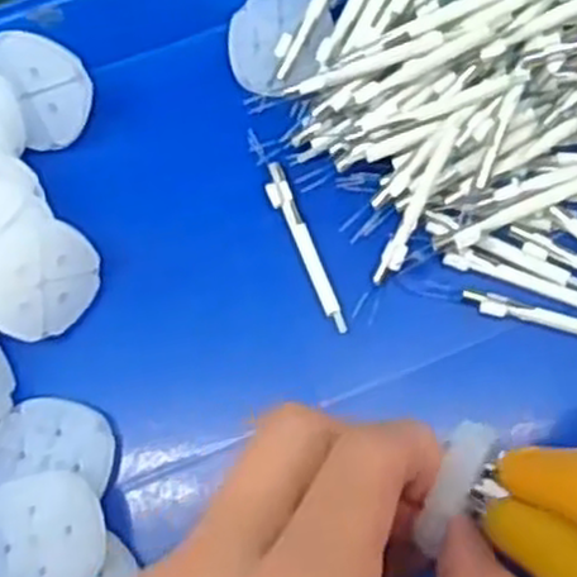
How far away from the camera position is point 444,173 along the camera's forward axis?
11.54 inches

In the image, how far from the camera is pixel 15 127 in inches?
12.17

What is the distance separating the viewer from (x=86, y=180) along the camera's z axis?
318 mm

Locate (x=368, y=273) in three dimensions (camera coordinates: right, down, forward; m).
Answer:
(0.026, -0.005, 0.296)

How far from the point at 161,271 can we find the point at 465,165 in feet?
0.334

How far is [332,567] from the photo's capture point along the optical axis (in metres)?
0.186

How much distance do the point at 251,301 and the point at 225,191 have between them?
0.037m

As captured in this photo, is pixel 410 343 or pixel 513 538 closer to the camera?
pixel 513 538

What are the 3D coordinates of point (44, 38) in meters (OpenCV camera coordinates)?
(-0.074, -0.078, 0.307)

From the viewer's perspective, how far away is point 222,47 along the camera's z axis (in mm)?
319

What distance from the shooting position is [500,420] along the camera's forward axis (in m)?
0.288

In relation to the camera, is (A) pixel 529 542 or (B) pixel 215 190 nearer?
(A) pixel 529 542

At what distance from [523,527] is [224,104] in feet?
0.557

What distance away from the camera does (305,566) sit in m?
0.186

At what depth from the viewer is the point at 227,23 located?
320mm

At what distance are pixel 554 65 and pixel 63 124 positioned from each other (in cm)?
15.7

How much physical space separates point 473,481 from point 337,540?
5.9 cm

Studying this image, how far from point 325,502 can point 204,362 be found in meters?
0.113

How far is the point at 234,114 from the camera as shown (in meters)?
0.315

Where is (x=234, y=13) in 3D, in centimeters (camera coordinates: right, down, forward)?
(-1.7, -9.2, 31.8)
